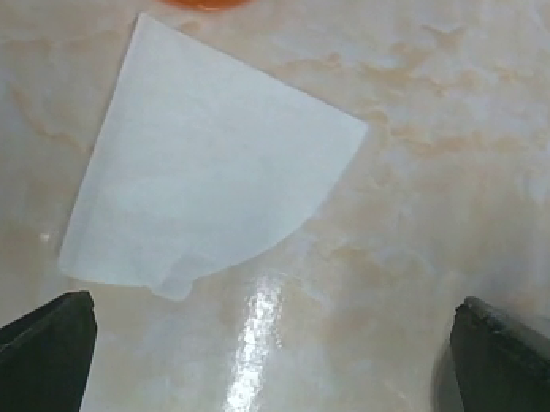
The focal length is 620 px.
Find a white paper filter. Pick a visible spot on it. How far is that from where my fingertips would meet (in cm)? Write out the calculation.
Where the fingertips would meet: pixel (268, 313), depth ≈ 14.9 cm
White paper filter: pixel (216, 157), depth ≈ 27.6 cm
Forward = object depth − fingertip depth = 27.6 − 14.9 = 12.7 cm
Right of the fingertips ≈ -2.3 cm
Down from the fingertips ≈ -5.3 cm
Total distance = √(forward² + right² + down²) = √(12.7² + (-2.3)² + (-5.3)²) = 14.0 cm
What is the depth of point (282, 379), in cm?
28.8
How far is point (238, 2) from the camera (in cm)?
27.8
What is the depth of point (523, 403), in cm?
10.6
